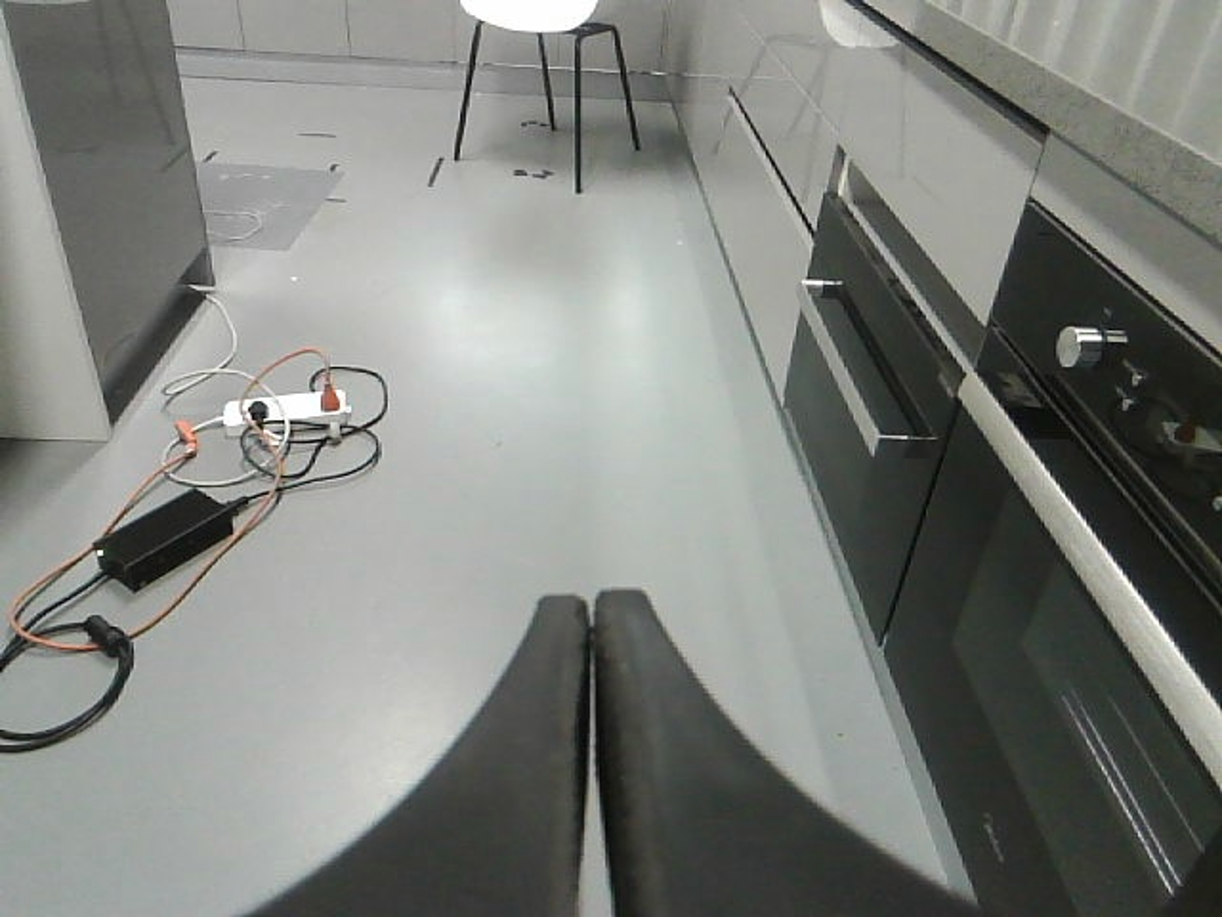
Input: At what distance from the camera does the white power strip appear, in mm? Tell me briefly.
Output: Estimated at 1736mm.
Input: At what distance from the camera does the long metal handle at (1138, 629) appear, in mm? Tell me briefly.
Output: Estimated at 623mm.
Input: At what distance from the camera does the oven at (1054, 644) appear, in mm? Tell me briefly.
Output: Estimated at 804mm.
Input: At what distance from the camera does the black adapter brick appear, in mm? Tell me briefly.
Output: Estimated at 1418mm.
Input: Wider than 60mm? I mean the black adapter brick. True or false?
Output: True
